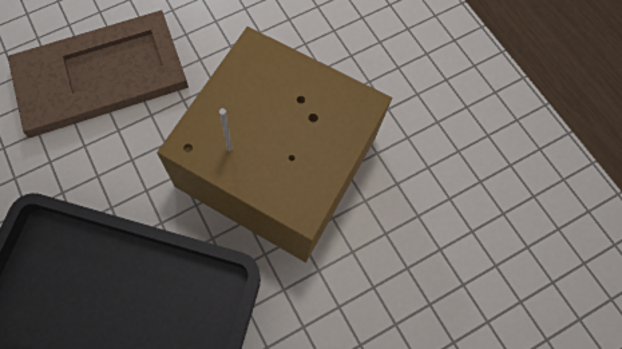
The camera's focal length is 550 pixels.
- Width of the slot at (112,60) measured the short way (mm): 41 mm
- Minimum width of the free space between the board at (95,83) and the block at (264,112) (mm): 42 mm
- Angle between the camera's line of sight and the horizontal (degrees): 70°
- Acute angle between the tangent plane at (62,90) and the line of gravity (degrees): 89°
